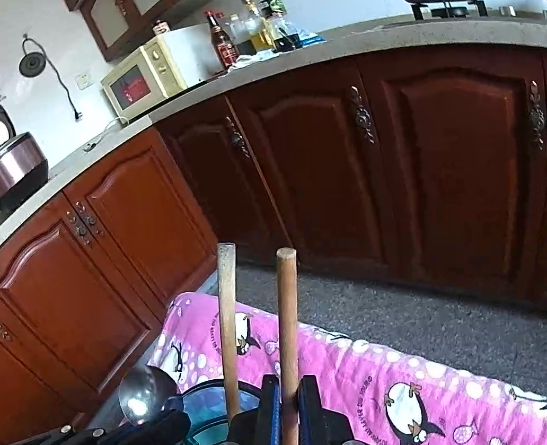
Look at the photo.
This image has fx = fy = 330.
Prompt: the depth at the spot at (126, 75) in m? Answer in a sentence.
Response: The range from the camera to the spot at (126, 75) is 1.31 meters.

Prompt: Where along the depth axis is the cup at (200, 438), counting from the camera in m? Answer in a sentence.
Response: Looking through the camera, the cup at (200, 438) is about 0.17 meters away.

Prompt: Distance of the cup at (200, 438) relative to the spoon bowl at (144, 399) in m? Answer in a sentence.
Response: Measured point to point, the spoon bowl at (144, 399) and the cup at (200, 438) are 0.05 meters apart.

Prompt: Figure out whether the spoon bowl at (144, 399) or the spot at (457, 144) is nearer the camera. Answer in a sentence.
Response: Out of the spot at (457, 144) and the spoon bowl at (144, 399), closest to the camera is the spoon bowl at (144, 399).

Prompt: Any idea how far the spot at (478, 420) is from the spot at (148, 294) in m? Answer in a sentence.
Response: The segment joining the spot at (478, 420) and the spot at (148, 294) has a length of 1.19 meters.

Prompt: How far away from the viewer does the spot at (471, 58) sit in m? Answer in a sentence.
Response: The picture puts the spot at (471, 58) at a depth of 0.51 meters.

